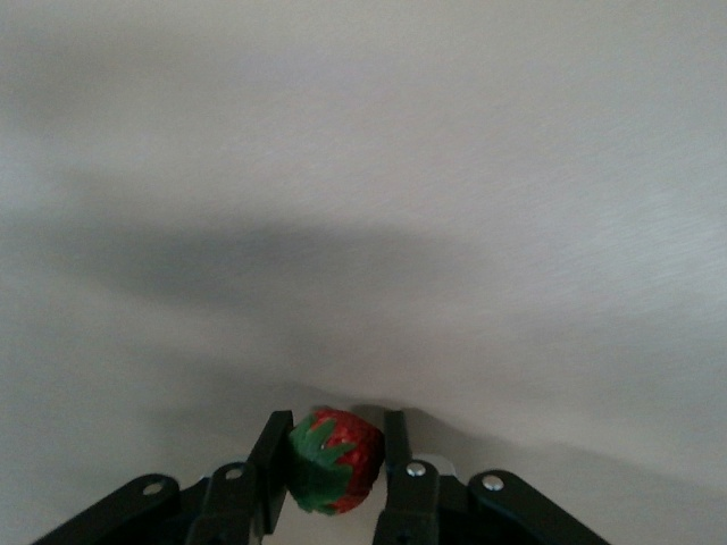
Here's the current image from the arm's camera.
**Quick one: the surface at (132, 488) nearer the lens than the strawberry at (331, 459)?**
yes

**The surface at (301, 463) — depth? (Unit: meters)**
0.131 m

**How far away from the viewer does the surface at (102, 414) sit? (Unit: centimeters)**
18.3 cm

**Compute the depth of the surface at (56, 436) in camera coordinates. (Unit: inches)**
7.5 in

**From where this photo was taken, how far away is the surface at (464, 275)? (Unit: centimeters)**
14.7 cm

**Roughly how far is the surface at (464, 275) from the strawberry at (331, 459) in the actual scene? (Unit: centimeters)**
7.1 cm

